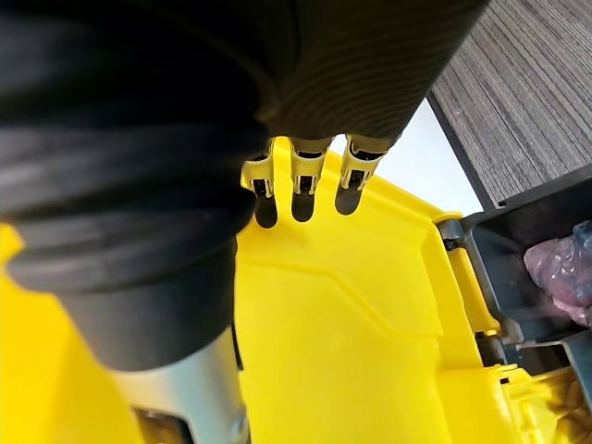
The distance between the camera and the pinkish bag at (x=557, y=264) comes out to 31 cm.
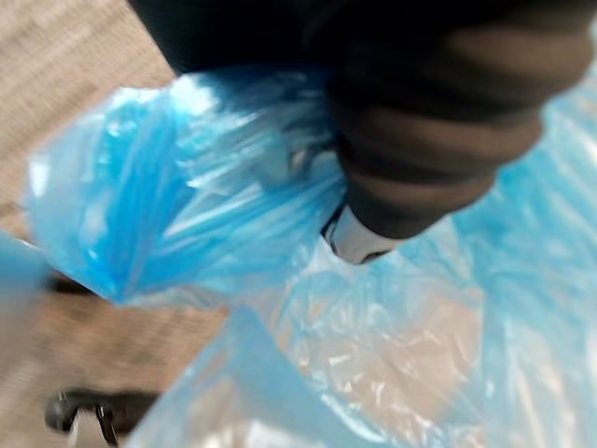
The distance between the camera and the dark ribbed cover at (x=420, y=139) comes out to 7 cm.
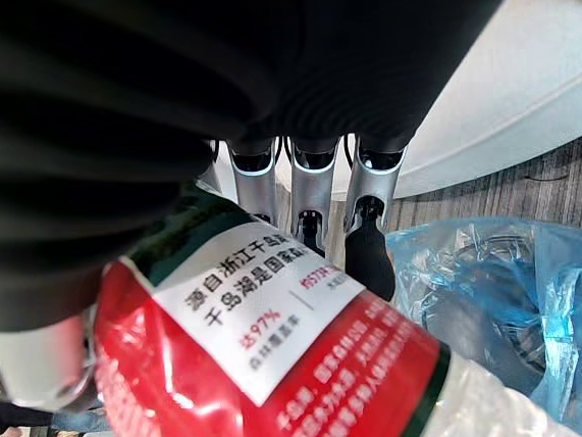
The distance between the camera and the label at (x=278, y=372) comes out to 6 cm.
